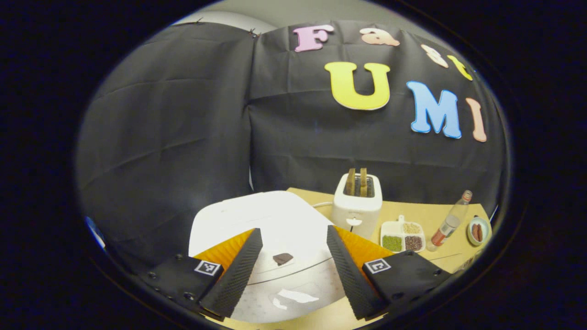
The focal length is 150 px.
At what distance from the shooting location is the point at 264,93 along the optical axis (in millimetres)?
834

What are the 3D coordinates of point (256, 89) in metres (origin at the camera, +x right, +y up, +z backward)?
(-0.256, 0.596, -0.853)

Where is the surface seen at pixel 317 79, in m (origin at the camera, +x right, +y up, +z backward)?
(0.129, 0.541, -0.666)

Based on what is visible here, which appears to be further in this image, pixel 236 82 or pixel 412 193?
pixel 236 82

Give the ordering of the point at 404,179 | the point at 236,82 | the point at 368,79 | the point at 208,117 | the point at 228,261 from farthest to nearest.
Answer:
the point at 236,82 > the point at 208,117 > the point at 404,179 > the point at 368,79 > the point at 228,261

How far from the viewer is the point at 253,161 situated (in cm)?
100.2

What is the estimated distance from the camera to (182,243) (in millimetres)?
589

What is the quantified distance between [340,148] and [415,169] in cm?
43.7

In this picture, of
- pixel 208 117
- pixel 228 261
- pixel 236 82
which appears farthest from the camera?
pixel 236 82

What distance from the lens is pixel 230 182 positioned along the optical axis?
2.928 ft

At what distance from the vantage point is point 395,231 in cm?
35.6

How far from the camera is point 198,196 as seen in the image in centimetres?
71.3

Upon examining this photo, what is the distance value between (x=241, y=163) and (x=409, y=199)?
3.537ft

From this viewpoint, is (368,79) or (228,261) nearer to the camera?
(228,261)

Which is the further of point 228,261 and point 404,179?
point 404,179

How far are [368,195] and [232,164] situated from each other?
0.809 metres

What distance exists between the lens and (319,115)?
720 mm

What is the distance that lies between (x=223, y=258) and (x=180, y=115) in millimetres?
815

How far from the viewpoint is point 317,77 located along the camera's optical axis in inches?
25.95

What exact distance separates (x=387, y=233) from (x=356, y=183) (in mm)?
230

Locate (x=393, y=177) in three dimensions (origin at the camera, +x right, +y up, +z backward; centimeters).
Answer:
(51.9, -6.4, -63.0)

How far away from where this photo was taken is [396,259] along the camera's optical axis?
0.060 metres

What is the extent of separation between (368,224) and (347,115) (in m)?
0.575
